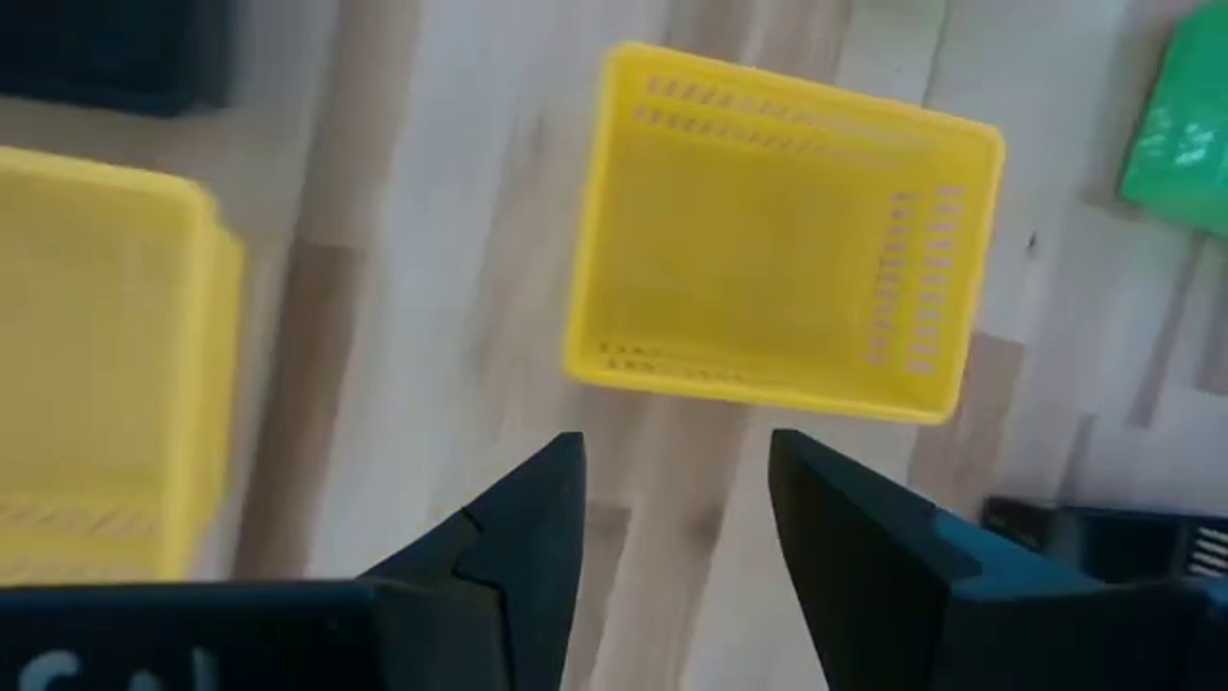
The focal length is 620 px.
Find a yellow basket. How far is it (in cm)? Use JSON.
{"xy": [791, 200], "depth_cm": 27.9}
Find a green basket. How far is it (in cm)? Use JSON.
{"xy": [1175, 179], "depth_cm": 28.3}
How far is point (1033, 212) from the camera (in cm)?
30.0
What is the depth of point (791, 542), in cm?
9.5
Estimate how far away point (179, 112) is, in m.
0.222
